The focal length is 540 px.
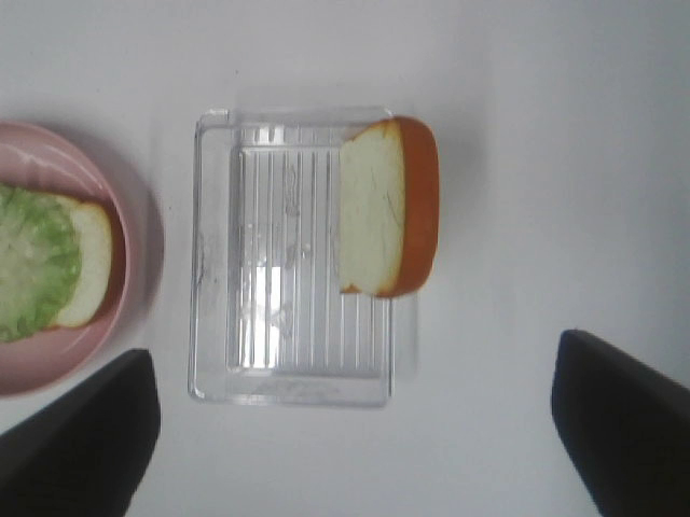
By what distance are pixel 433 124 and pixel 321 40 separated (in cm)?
10.5

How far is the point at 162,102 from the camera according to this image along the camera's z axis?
0.415 m

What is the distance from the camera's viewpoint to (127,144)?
418 millimetres

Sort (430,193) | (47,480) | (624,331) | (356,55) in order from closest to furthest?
1. (47,480)
2. (430,193)
3. (624,331)
4. (356,55)

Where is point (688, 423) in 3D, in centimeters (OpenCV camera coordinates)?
(5.1, 2.7, 8.0)

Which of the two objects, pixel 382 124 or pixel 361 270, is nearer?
pixel 382 124

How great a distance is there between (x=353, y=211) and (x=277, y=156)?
0.087m

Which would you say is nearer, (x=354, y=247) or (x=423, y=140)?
(x=423, y=140)

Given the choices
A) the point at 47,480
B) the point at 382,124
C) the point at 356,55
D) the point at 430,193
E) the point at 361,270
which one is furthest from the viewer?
the point at 356,55

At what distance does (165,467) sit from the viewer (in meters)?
0.403

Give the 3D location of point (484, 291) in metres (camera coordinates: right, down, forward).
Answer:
(0.099, 0.037, 0.381)

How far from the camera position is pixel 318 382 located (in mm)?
393

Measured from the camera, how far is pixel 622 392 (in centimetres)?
9.4

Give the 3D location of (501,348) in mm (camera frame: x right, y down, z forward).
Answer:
(110, 76, 378)

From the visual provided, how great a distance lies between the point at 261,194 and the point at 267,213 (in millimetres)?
15

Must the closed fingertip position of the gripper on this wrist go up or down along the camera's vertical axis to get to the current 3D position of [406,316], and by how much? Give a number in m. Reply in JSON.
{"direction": "down", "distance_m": 0.024}

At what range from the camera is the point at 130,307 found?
408mm

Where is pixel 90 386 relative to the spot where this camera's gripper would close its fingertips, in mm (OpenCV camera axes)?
(-47, -4, -21)

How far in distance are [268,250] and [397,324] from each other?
0.358ft

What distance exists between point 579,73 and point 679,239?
0.432ft

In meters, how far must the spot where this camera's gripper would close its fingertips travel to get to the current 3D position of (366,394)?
0.280

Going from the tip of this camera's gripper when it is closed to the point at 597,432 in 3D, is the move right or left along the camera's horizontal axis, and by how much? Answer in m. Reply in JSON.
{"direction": "right", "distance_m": 0.047}

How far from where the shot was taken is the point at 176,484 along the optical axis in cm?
40.2

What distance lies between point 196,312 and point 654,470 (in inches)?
14.10

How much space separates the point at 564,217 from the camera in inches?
14.82

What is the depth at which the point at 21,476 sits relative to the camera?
0.241 feet

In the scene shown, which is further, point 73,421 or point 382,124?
point 382,124
